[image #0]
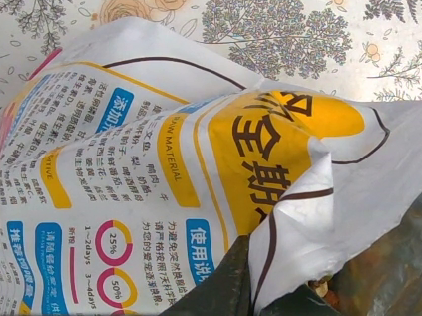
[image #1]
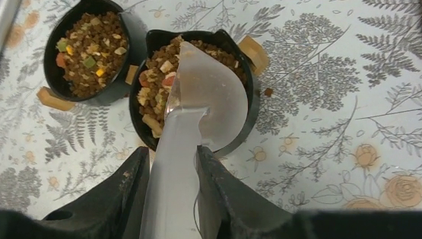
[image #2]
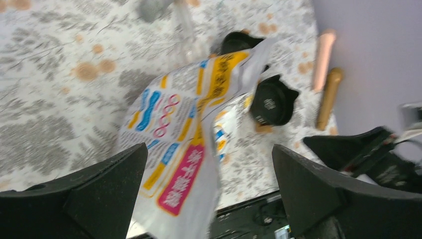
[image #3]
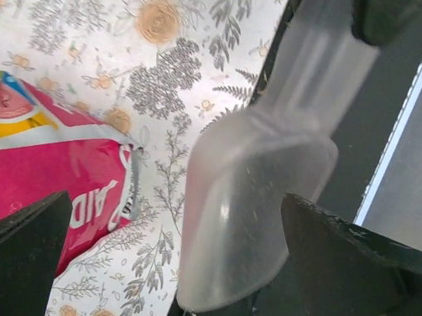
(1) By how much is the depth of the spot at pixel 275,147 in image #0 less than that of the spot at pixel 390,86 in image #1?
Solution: 0.180m
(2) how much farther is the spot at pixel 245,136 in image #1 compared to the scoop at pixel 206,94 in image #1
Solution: 0.141m
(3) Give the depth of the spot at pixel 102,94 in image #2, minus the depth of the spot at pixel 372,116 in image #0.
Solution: 0.279m
